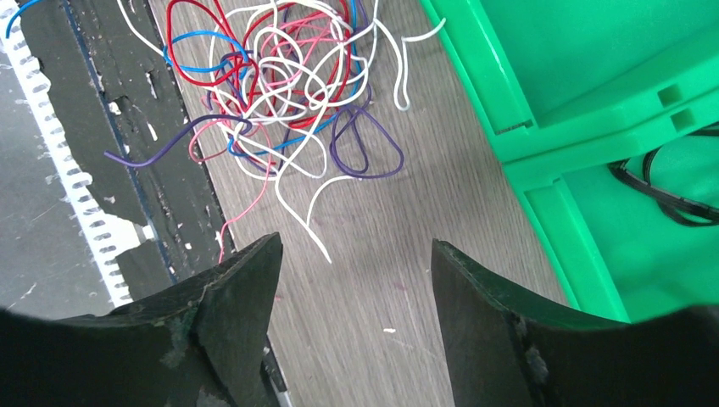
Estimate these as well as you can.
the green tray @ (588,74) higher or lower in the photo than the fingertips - Higher.
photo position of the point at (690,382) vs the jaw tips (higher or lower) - Lower.
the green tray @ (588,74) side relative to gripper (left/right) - Right.
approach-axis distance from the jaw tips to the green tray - 4in.
